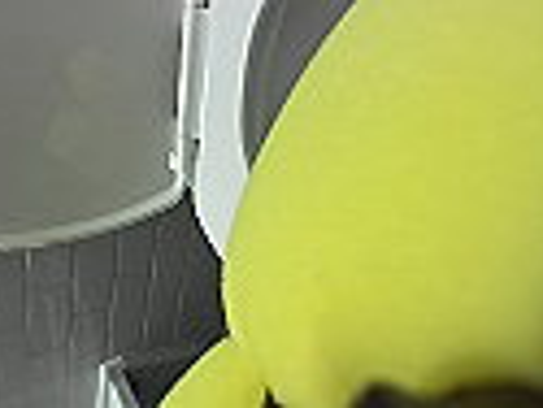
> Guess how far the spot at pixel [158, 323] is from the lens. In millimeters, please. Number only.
934
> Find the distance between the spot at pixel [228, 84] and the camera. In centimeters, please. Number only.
37.4
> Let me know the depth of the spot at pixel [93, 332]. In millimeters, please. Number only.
834
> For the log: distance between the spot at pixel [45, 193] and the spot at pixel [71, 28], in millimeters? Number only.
166
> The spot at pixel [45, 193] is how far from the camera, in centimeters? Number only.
38.5
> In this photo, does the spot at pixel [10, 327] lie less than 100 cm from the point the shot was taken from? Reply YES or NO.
YES.
